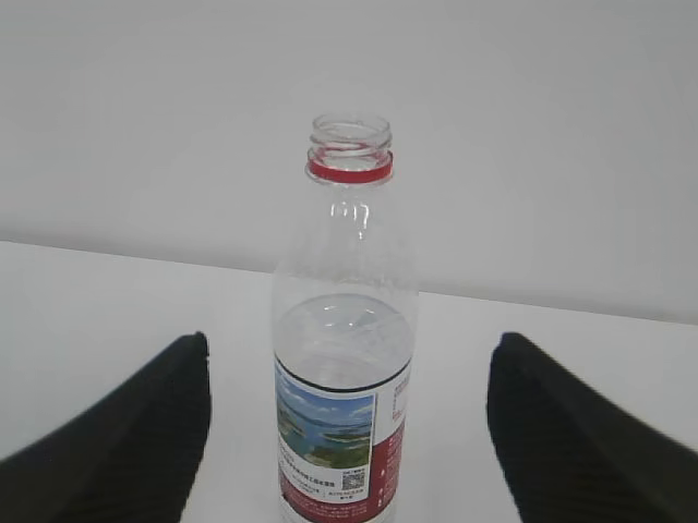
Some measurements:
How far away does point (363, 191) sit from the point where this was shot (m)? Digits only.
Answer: 0.188
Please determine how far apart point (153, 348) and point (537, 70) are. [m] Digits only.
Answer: 0.361
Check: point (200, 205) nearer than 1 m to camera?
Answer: yep
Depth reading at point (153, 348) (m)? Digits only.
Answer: 0.418
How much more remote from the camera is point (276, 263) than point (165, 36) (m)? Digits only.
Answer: 0.099
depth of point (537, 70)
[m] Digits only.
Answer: 0.402
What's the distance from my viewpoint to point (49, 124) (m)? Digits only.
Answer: 0.493
